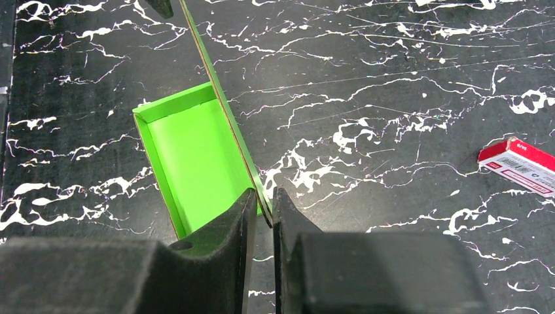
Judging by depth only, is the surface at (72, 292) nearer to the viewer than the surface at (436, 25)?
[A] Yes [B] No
[A] Yes

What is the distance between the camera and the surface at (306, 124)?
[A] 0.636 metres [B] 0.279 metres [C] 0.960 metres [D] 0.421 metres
[B] 0.279 metres

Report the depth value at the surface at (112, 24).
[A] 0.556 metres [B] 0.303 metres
[B] 0.303 metres

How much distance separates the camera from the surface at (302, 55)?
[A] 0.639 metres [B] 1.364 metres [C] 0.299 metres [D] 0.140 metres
[C] 0.299 metres

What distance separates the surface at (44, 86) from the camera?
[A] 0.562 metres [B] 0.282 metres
[B] 0.282 metres

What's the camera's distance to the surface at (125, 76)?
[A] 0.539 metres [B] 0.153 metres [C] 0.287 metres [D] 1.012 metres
[C] 0.287 metres

